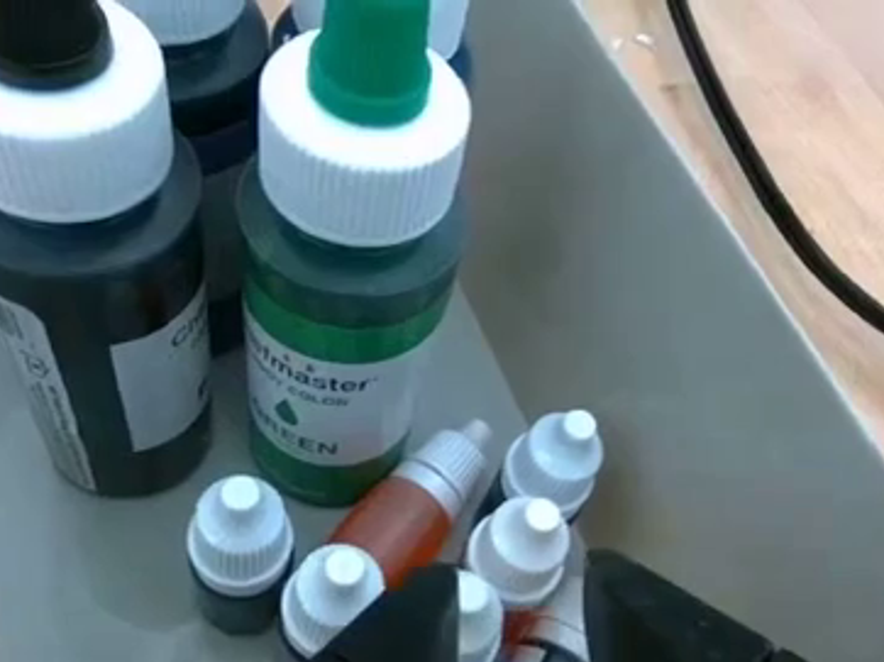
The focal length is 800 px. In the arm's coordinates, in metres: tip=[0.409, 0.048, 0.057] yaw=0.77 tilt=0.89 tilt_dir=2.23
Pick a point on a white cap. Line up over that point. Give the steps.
White cap: at (59, 150)
Where the gripper would land: (492, 629)
Gap right in the picture ≈ -0.064 m
Gap up in the picture ≈ 0.039 m
Picture right, in the arm's axes = (cos(yaw), sin(yaw)) = (cos(0.77), sin(0.77)) = (0.718, 0.696)
Picture up, in the arm's axes = (-sin(yaw), cos(yaw)) = (-0.696, 0.718)
Move = gap right * picture right + gap up * picture up = -0.064 * (0.718, 0.696) + 0.039 * (-0.696, 0.718) = (-0.073, -0.017) m
New position = tip + move = (0.409, 0.048) + (-0.073, -0.017) = (0.336, 0.031) m
Distance to move = sqrt((-0.073)^2 + (-0.017)^2) = 0.075 m
Already lined up (within 0.02 m)? 0.075 >= 0.02, so no
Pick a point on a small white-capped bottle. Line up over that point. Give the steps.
Small white-capped bottle: at (335, 582)
Where the gripper would land: (492, 629)
Gap right in the picture ≈ -0.026 m
Gap up in the picture ≈ 0.006 m
Picture right, in the arm's axes = (cos(yaw), sin(yaw)) = (cos(0.77), sin(0.77)) = (0.718, 0.696)
Picture up, in the arm's axes = (-sin(yaw), cos(yaw)) = (-0.696, 0.718)
Move = gap right * picture right + gap up * picture up = -0.026 * (0.718, 0.696) + 0.006 * (-0.696, 0.718) = (-0.023, -0.014) m
New position = tip + move = (0.409, 0.048) + (-0.023, -0.014) = (0.386, 0.034) m
Distance to move = sqrt((-0.023)^2 + (-0.014)^2) = 0.027 m
Already lined up (within 0.02 m)? 0.027 >= 0.02, so no
